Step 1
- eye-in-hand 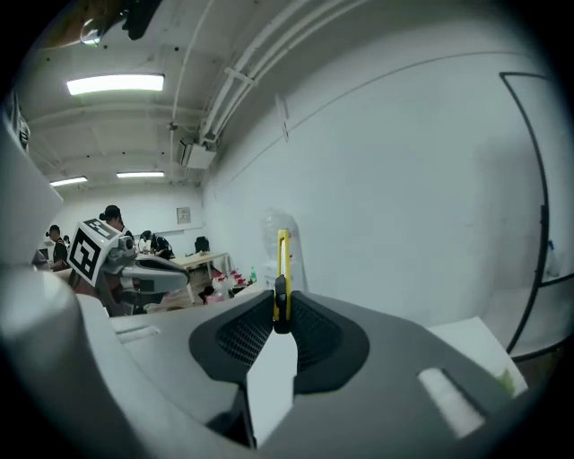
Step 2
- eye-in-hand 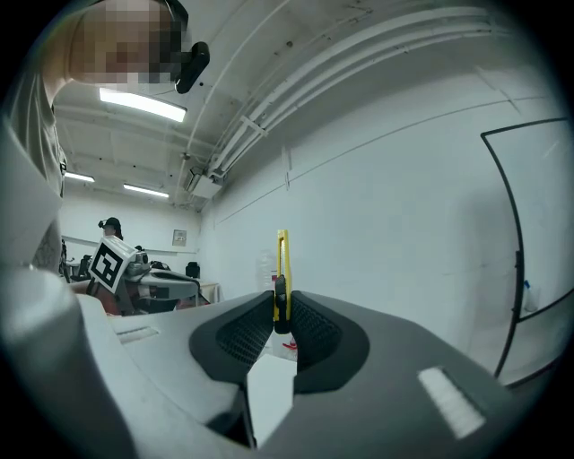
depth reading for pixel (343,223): 1.03 m
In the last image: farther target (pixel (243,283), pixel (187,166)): pixel (187,166)
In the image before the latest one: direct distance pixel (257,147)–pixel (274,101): 0.62 m
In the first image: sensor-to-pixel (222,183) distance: 2.65 m
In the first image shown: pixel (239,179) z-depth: 2.06 m
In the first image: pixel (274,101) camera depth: 1.32 m
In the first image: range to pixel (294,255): 1.27 m
